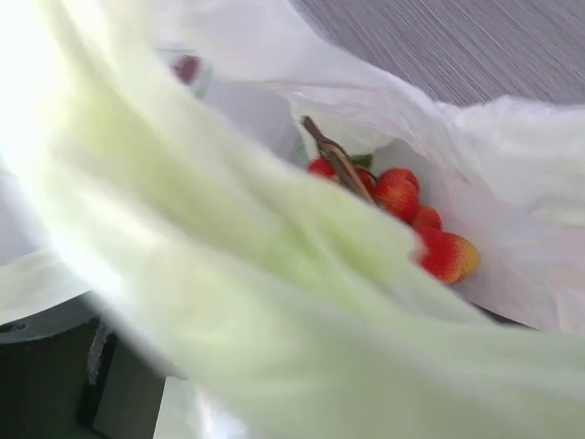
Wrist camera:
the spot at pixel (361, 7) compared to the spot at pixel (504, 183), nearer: The spot at pixel (504, 183).
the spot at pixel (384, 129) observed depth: 35.6 centimetres.
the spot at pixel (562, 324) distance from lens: 30.3 centimetres.
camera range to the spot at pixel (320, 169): 31.0 centimetres.
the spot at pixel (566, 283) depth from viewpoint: 31.0 centimetres.
